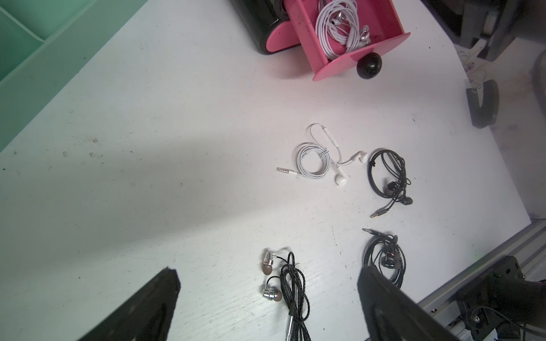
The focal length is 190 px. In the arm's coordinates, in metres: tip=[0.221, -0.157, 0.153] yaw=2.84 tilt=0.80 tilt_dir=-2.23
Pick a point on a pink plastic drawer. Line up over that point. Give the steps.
Pink plastic drawer: pixel (378, 16)
Going straight down, the gripper lands at: (228, 246)
Gap right in the picture ≈ 0.196 m
Gap up in the picture ≈ 0.310 m
Picture right, in the arm's axes = (cos(yaw), sin(yaw)) = (cos(2.84), sin(2.84)) = (-0.955, 0.297)
Picture up, in the arm's axes = (-sin(yaw), cos(yaw)) = (-0.297, -0.955)
Move = gap right * picture right + gap up * picture up = 0.196 * (-0.955, 0.297) + 0.310 * (-0.297, -0.955) = (-0.279, -0.238) m
Target = tip + move = (0.221, -0.157) + (-0.279, -0.238) = (-0.058, -0.395) m
Length of the move = sqrt((-0.279)^2 + (-0.238)^2) = 0.367 m
Lined up already (within 0.02 m)? 0.367 >= 0.02, so no
